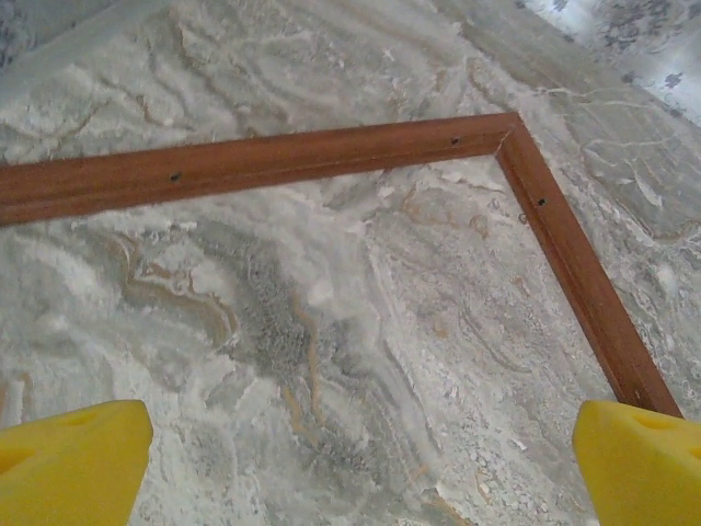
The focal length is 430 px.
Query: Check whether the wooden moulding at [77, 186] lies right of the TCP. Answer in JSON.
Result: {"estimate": false}
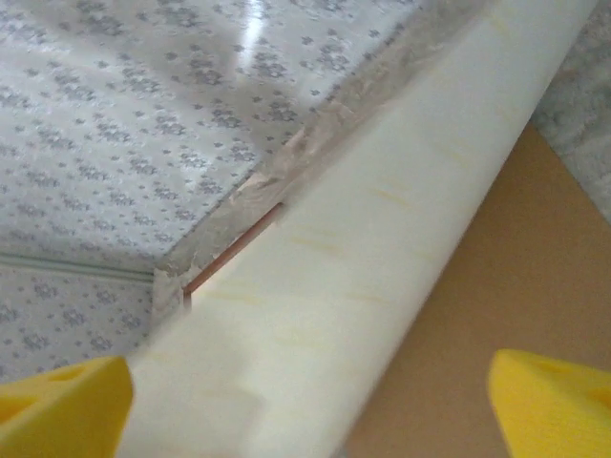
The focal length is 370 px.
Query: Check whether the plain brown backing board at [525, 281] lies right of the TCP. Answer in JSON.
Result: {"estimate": true}
